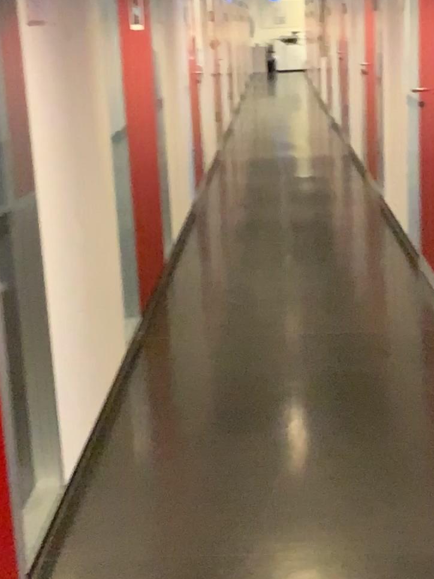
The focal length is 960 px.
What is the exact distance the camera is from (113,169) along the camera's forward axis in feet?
14.0

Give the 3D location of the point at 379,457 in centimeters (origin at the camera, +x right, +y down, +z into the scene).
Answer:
(54, 56, 325)

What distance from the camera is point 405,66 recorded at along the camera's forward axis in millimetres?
4891

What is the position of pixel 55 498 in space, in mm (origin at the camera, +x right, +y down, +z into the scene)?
(-496, 638, 2994)

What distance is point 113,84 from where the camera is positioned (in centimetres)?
431

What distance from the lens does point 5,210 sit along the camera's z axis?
2682 millimetres

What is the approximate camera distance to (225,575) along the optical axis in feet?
8.61

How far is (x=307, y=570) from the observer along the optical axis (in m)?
2.62

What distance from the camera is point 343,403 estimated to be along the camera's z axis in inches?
146

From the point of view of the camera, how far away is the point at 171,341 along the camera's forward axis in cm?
452

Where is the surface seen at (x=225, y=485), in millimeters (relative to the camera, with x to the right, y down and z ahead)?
(29, 623, 3118)

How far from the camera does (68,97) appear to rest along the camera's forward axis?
3.44 metres
